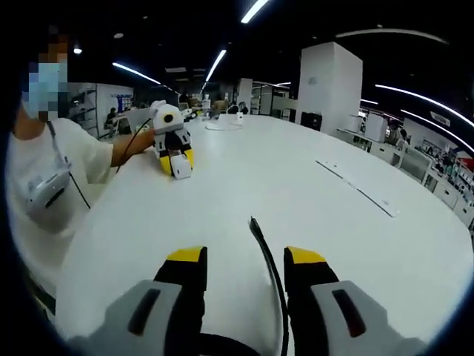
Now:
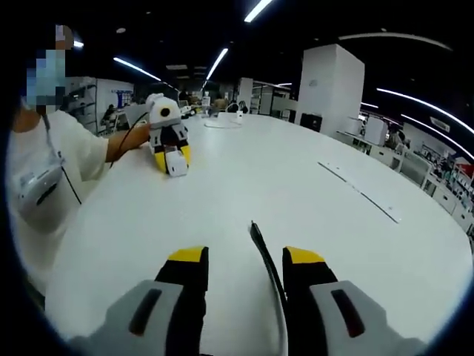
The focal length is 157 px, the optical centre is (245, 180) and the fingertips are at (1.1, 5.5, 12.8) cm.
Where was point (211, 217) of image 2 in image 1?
[214, 215]
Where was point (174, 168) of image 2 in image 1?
[179, 171]
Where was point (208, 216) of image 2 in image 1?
[211, 214]
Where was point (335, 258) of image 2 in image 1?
[335, 255]
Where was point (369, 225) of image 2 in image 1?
[365, 221]
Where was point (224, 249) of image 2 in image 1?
[226, 248]
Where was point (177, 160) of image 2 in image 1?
[181, 163]
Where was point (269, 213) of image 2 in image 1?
[269, 210]
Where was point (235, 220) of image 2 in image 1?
[237, 219]
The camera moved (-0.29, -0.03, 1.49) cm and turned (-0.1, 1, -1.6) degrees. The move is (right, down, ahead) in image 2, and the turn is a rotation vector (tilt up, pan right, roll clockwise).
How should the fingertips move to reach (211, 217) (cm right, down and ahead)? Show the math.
Match in image 1: (214, 215)
Lens distortion: small
With the camera's turn undone = (214, 215) rotated by (0.1, -1, 1.6) degrees = (210, 214)
Disparity in y = 214 − 217 = -3 px, too small to triangulate
Depth ≈ 19.3 cm
Right of the camera ≈ -4.3 cm
Down from the camera ≈ 4.7 cm
From the fingertips = (right, down, depth) − fingertips = (-4.3, 4.7, 19.3) − (1.1, 5.5, 12.8) = (-5.4, -0.8, 6.5) cm
Between the fingers? no
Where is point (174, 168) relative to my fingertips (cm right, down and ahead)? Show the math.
Match in image 1: (179, 171)
Lens distortion: small
With the camera's turn undone = (179, 171) rotated by (0.1, -1, 1.6) degrees = (176, 169)
Disparity in x = 176 − 174 = 2 px, too small to triangulate
Depth ≈ 27.0 cm
Right of the camera ≈ -13.2 cm
Down from the camera ≈ -2.3 cm
From the fingertips = (right, down, depth) − fingertips = (-13.2, -2.3, 27.0) − (1.1, 5.5, 12.8) = (-14.3, -7.8, 14.2) cm
Between the fingers? no
